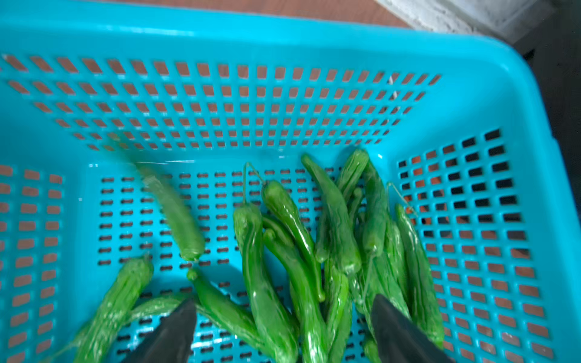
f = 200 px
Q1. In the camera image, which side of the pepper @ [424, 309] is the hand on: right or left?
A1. left

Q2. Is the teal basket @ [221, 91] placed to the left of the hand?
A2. yes

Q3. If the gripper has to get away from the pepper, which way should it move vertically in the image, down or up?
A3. up

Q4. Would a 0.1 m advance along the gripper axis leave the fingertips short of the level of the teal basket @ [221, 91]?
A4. no

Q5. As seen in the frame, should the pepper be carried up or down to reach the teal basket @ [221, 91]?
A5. up

